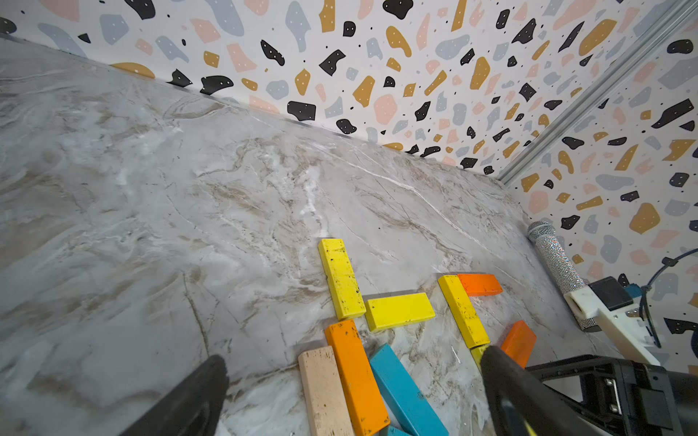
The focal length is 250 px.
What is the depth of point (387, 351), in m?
0.243
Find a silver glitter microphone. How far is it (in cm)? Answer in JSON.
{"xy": [541, 230], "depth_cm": 53.6}
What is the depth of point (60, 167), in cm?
23.1
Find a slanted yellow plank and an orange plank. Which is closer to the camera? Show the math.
Slanted yellow plank: pixel (469, 323), depth ≈ 31.4 cm
Orange plank: pixel (369, 416), depth ≈ 20.2 cm
Compare the depths: 20.2 < 31.4
Answer: orange plank
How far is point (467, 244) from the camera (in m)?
0.449
